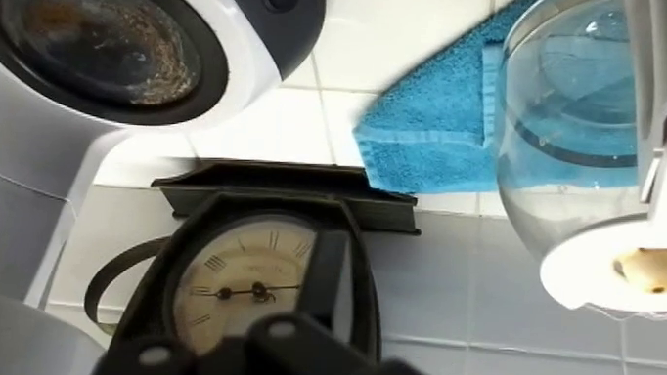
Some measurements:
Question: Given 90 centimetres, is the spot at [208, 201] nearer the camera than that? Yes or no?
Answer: yes

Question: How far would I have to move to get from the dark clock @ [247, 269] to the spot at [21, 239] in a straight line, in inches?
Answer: ~6.5 inches

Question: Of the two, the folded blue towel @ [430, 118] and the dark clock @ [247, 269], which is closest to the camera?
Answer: the folded blue towel

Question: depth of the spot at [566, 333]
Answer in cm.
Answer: That's 52.2 centimetres.

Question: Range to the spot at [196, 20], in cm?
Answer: Depth: 37.3 centimetres.

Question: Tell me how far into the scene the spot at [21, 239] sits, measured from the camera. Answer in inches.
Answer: About 16.7 inches.

